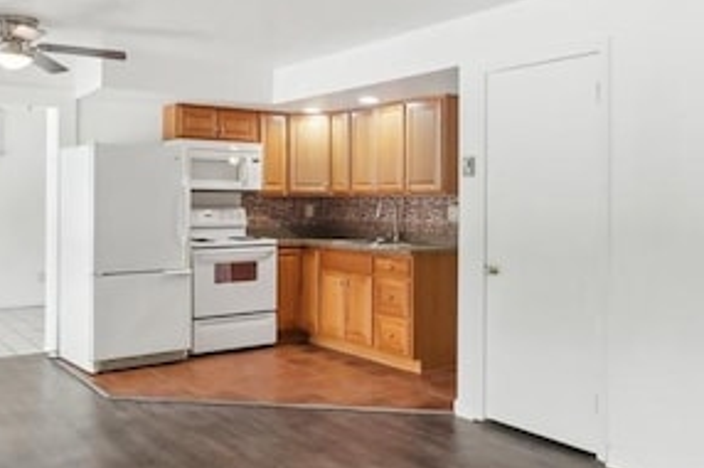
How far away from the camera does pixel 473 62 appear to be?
14.2ft

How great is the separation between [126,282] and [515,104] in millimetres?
3168

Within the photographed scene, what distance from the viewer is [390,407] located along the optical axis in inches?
183

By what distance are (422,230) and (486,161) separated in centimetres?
214

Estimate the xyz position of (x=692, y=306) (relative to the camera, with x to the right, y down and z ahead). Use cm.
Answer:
(151, 32, 327)

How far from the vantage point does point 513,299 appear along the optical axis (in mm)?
4154

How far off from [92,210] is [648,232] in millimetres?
3876

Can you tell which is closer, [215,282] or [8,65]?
[8,65]

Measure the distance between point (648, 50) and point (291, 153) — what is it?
386 cm

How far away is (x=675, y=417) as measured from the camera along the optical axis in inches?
132

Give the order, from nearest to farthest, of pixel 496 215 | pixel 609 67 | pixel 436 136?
pixel 609 67
pixel 496 215
pixel 436 136

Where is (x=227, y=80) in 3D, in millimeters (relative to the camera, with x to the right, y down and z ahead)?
(-1033, -1298, 6206)

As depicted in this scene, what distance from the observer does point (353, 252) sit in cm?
606

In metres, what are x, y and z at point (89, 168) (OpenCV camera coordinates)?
(-1.93, -0.49, 5.54)

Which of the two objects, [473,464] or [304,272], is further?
[304,272]

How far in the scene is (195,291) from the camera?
19.5ft

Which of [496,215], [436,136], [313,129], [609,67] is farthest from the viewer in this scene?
[313,129]

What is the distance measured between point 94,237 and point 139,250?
33 centimetres

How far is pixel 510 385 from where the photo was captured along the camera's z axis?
166 inches

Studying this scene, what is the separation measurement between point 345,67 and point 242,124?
1.37m

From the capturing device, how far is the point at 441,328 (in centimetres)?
569

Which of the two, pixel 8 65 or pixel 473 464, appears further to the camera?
pixel 8 65

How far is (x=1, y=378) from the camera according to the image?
18.0 feet
